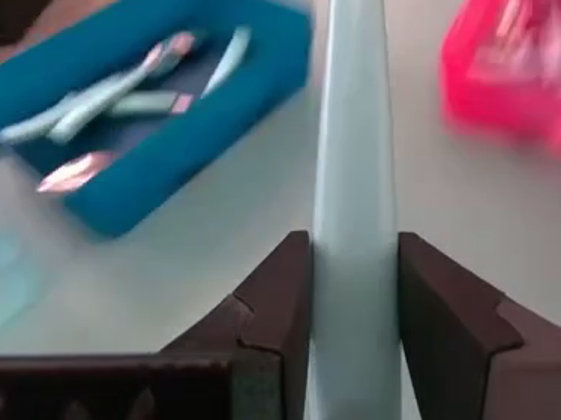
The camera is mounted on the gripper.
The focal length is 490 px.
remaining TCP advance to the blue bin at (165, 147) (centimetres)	23.3
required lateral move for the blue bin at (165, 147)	left
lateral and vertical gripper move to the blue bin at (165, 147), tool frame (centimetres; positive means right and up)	[-11.3, -4.8]
